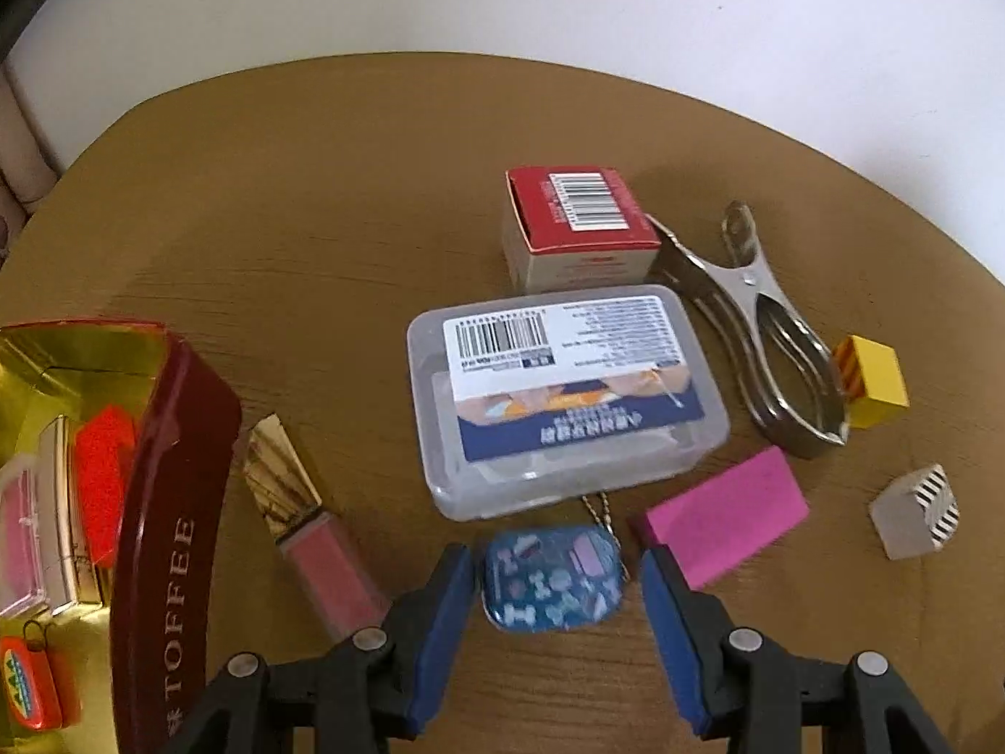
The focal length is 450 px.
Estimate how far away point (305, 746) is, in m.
0.106
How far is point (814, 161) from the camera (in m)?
0.265
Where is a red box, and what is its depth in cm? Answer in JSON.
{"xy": [579, 228], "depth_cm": 13.2}
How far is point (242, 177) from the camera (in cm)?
18.0
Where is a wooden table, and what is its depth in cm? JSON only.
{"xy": [311, 224], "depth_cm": 17.3}
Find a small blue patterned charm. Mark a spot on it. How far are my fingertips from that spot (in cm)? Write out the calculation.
Where the fingertips would meet: pixel (559, 546), depth ≈ 13.1 cm
Small blue patterned charm: pixel (554, 588), depth ≈ 10.6 cm
Ahead = object depth - fingertip depth = 10.6 - 13.1 = -2.5 cm
Right of the fingertips ≈ -0.1 cm
Down from the fingertips ≈ 0.5 cm
Straight-line distance = sqrt(ahead^2 + right^2 + down^2) = sqrt((-2.5)^2 + (-0.1)^2 + 0.5^2) = 2.6 cm
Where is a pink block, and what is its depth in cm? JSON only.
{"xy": [728, 514], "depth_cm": 14.2}
